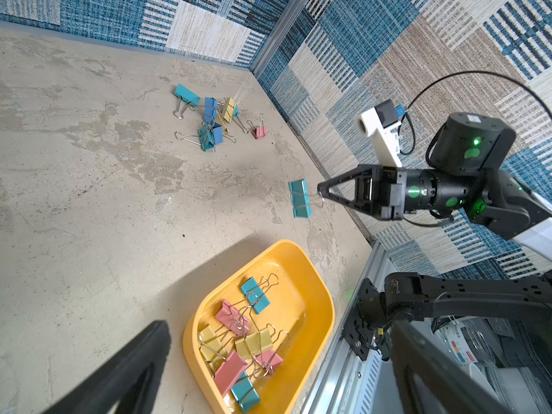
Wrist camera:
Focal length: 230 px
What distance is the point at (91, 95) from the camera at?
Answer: Approximately 38.6 cm
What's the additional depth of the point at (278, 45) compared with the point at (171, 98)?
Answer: Approximately 27.9 cm
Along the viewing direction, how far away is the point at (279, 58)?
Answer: Approximately 79.1 cm
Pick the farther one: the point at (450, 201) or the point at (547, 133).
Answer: The point at (547, 133)
